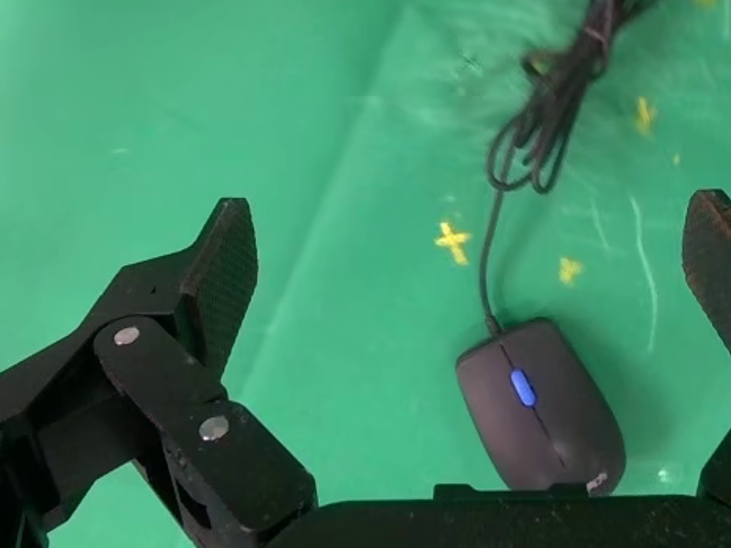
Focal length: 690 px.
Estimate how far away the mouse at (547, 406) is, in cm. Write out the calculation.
True size ≈ 5.8 cm
Edges: (482, 439), (594, 383)
Size in the image = √((594 − 482)² + (439 − 383)²) = 125 px
Depth = focal length × true size ÷ size in the image = 690 × 5.8 ÷ 125 = 32.0 cm
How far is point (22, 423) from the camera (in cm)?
8.7
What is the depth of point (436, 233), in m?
0.304
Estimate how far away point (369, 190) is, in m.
0.294
